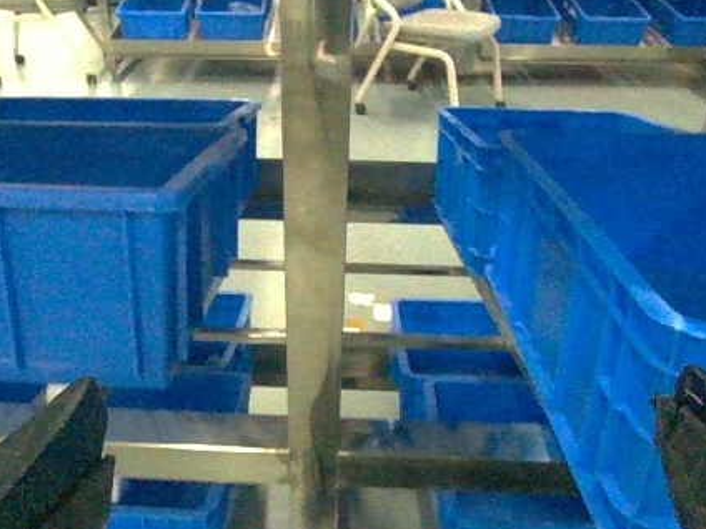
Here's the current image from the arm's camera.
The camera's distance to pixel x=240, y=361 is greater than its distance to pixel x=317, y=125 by 782 mm.
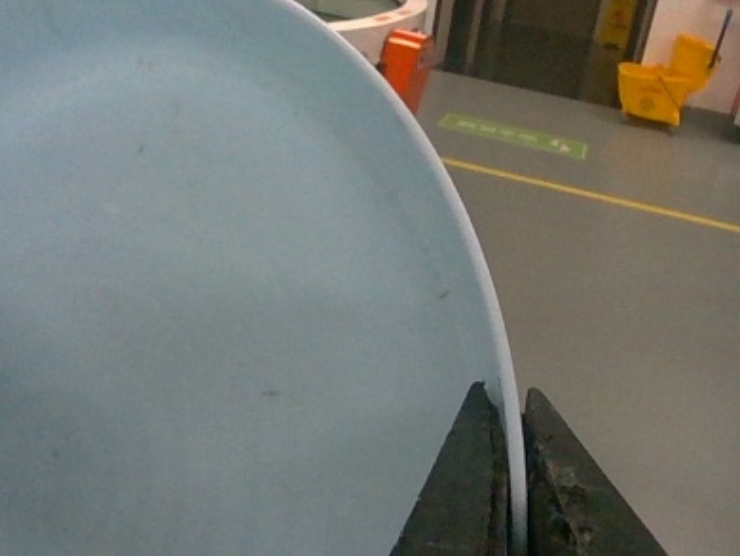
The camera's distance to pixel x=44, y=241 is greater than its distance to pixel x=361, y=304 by 37 mm.
